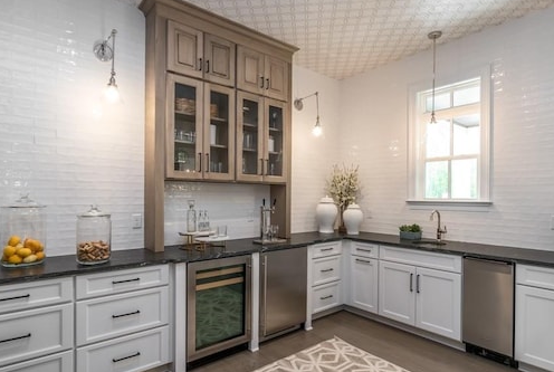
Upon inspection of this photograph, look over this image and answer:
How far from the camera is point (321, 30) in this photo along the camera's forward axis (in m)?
3.29

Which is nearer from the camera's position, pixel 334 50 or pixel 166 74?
pixel 166 74

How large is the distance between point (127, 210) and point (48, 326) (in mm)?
1044

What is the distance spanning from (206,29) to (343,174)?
7.49 ft

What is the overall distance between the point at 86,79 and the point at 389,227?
3384 mm

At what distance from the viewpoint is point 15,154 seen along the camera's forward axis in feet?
7.83

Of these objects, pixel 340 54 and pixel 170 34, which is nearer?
pixel 170 34

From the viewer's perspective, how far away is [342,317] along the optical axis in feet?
11.8

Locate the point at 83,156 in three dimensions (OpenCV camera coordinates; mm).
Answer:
(-1509, -224, 2651)

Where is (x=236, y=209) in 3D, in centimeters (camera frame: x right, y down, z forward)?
(-43, 25, 353)

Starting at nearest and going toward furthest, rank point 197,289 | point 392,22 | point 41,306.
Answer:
point 41,306, point 197,289, point 392,22

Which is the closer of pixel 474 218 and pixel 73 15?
pixel 73 15

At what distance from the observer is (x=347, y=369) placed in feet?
8.16

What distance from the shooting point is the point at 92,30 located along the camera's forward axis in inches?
107

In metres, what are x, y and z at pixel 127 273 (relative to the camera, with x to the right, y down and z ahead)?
(-1.02, 0.60, 2.29)

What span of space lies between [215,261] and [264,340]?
3.08 ft

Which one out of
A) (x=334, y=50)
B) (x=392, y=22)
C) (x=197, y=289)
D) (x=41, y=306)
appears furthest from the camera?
(x=334, y=50)

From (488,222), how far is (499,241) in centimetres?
20

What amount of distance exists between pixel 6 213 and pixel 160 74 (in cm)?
148

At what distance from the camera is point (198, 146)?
2.91 m

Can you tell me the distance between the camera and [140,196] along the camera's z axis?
114 inches

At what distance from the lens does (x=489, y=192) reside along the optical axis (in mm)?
3120

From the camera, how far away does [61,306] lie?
6.70 feet
